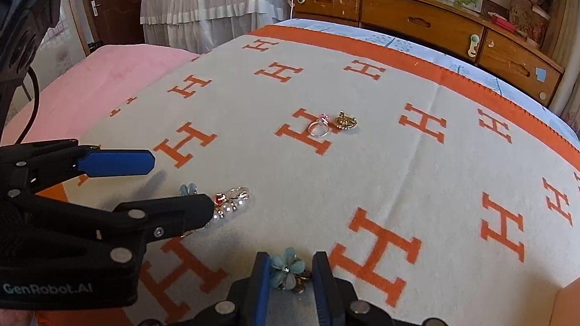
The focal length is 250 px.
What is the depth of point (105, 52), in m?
1.006
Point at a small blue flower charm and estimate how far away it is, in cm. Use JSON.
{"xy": [288, 265], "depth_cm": 12.2}
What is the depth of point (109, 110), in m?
0.517
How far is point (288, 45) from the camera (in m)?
0.336
